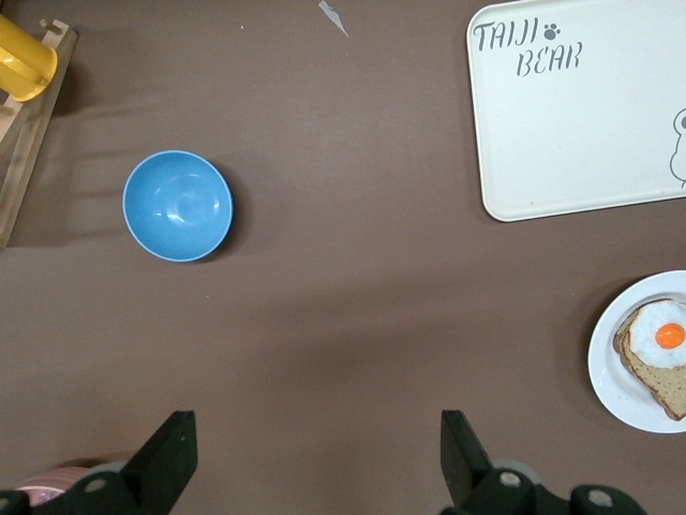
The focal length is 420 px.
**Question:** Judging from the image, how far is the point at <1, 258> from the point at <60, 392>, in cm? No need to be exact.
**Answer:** approximately 21 cm

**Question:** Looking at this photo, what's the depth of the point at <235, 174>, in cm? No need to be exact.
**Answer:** approximately 55 cm

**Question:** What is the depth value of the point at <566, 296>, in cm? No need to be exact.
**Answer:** approximately 56 cm

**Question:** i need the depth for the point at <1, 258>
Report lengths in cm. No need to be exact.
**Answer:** approximately 57 cm

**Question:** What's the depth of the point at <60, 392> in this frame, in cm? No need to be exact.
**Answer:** approximately 60 cm

